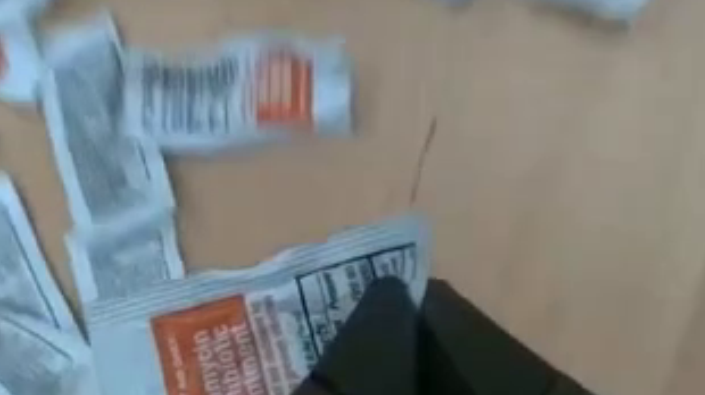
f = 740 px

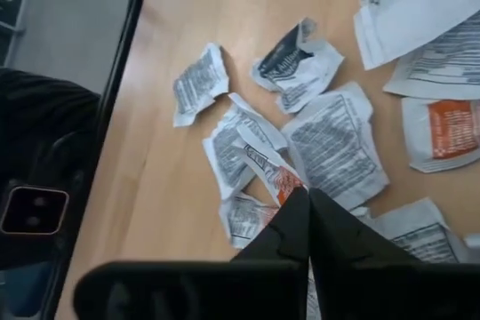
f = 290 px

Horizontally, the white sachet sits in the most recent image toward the right.
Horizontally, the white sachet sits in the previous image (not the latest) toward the left.
